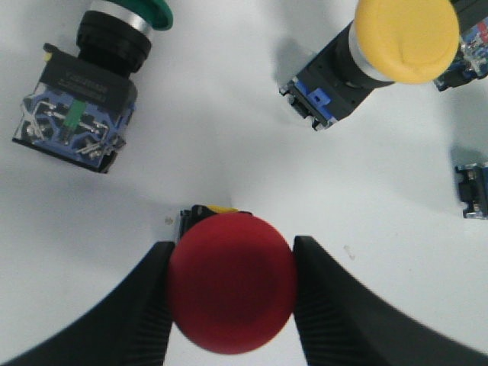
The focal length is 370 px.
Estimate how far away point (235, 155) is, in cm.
20.3
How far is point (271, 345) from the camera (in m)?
0.198
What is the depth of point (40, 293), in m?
0.178
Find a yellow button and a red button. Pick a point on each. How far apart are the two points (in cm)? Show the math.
Yellow button: at (405, 38), depth ~ 12.7 cm
Red button: at (231, 293), depth ~ 9.6 cm
Offset across the image ~ 9.5 cm
Depth offset = 12.7 - 9.6 = 3.1 cm
Total distance = sqrt(offset across the image**2 + depth offset**2) = sqrt(9.5**2 + 3.1**2) = 10.0 cm
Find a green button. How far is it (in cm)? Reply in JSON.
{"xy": [91, 92], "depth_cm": 15.9}
